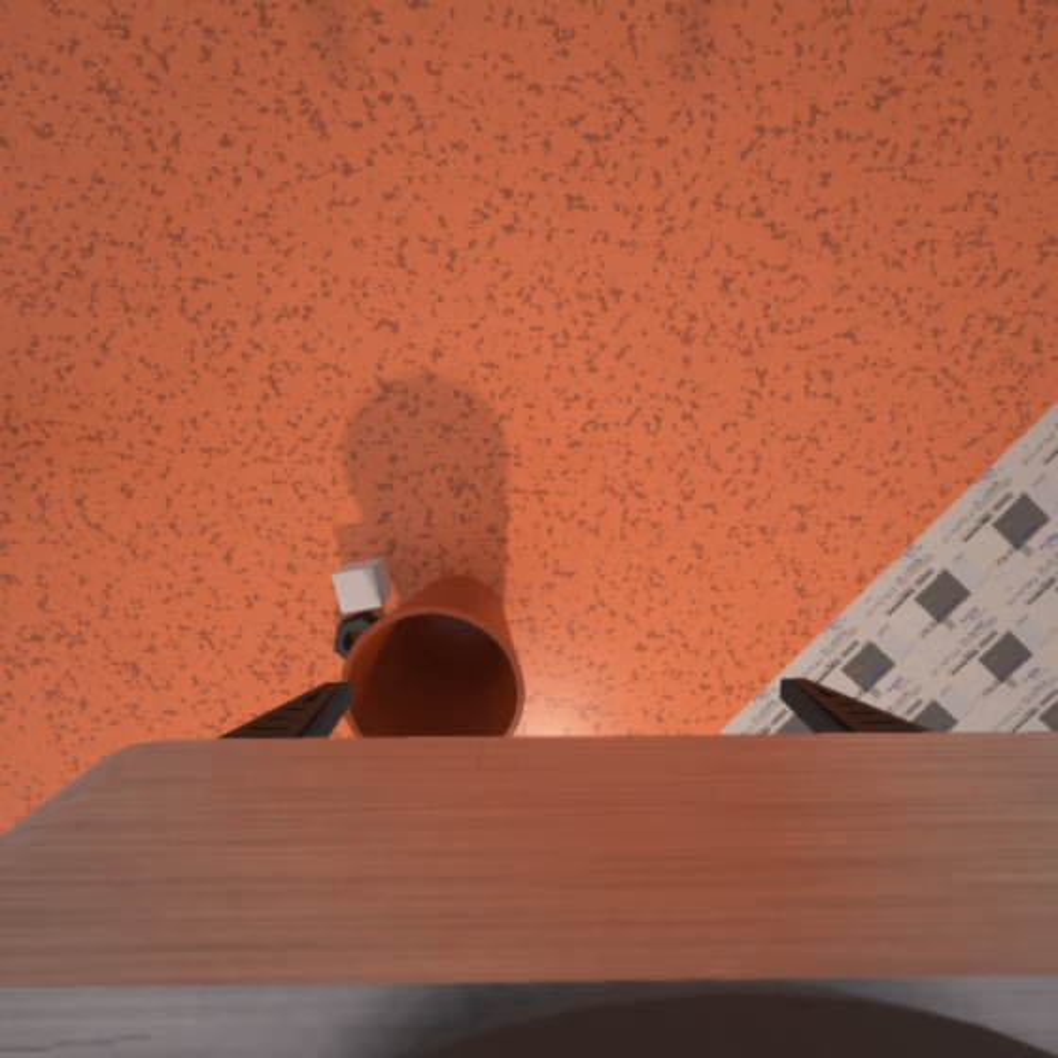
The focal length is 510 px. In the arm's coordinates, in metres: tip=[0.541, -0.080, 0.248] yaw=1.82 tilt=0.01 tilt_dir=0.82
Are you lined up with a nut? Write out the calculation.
Nut: pixel (346, 635)
Spot straight below the gripper: (541, 545)
Offset right in the image ≈ -0.112 m
Offset up in the image ≈ -0.050 m
Image right, in the arm's axes = (cos(yaw), sin(yaw)) = (cos(1.82), sin(1.82)) = (-0.247, 0.969)
Image up, in the arm's axes = (-sin(yaw), cos(yaw)) = (-0.969, -0.247)
Move = offset right * image right + offset up * image up = -0.112 * (-0.247, 0.969) + (-0.050) * (-0.969, -0.247) = (0.076, -0.096) m
Target = tip + move = (0.541, -0.080) + (0.076, -0.096) = (0.617, -0.176) m
Length of the move = sqrt(0.076^2 + (-0.096)^2) = 0.122 m
Lined up (within 0.02 m)? 0.122 >= 0.02, so no
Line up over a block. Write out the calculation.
Block: pixel (361, 584)
Spot straight below the gripper: (541, 545)
Offset right in the image ≈ -0.097 m
Offset up in the image ≈ -0.016 m
Image right, in the arm's axes = (cos(yaw), sin(yaw)) = (cos(1.82), sin(1.82)) = (-0.247, 0.969)
Image up, in the arm's axes = (-sin(yaw), cos(yaw)) = (-0.969, -0.247)
Move = offset right * image right + offset up * image up = -0.097 * (-0.247, 0.969) + (-0.016) * (-0.969, -0.247) = (0.039, -0.090) m
Target = tip + move = (0.541, -0.080) + (0.039, -0.090) = (0.580, -0.170) m
Length of the move = sqrt(0.039^2 + (-0.090)^2) = 0.098 m
Lined up before moving (within 0.02 m)? 0.098 >= 0.02, so no
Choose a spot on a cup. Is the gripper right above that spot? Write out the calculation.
Cup: pixel (437, 667)
Spot straight below the gripper: (541, 545)
Offset right in the image ≈ -0.059 m
Offset up in the image ≈ -0.067 m
Image right, in the arm's axes = (cos(yaw), sin(yaw)) = (cos(1.82), sin(1.82)) = (-0.247, 0.969)
Image up, in the arm's axes = (-sin(yaw), cos(yaw)) = (-0.969, -0.247)
Move = offset right * image right + offset up * image up = -0.059 * (-0.247, 0.969) + (-0.067) * (-0.969, -0.247) = (0.079, -0.041) m
Target = tip + move = (0.541, -0.080) + (0.079, -0.041) = (0.620, -0.121) m
Length of the move = sqrt(0.079^2 + (-0.041)^2) = 0.089 m
Lined up (within 0.02 m)? 0.089 >= 0.02, so no
